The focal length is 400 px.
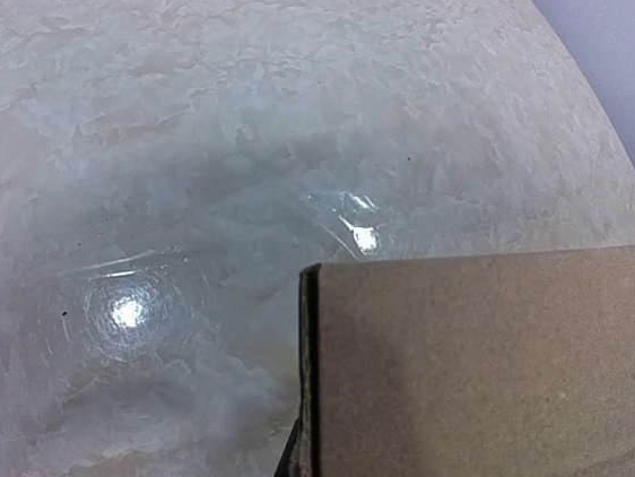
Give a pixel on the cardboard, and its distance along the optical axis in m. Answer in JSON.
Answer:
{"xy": [498, 381], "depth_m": 0.051}

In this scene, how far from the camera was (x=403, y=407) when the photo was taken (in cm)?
5.0

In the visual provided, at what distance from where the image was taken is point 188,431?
0.19 m

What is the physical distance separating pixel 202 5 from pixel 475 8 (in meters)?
0.34

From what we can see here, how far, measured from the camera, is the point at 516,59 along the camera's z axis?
41.0 cm

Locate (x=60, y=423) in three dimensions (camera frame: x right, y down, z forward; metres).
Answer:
(-0.138, 0.100, 0.168)

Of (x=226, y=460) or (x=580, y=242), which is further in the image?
(x=580, y=242)

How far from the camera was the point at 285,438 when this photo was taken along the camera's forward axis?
20.5 centimetres

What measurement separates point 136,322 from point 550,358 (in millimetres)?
202

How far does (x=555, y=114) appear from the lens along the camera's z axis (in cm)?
39.9

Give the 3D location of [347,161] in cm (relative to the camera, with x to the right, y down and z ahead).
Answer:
(2.1, -5.4, 27.7)

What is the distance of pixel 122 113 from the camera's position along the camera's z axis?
0.23m

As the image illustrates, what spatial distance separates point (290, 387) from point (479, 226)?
0.19 meters

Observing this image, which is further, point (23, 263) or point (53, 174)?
point (53, 174)

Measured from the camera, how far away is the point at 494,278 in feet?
0.20

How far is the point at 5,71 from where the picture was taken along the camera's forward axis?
212 millimetres

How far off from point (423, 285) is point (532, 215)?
320 mm

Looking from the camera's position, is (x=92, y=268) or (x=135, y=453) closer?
(x=135, y=453)
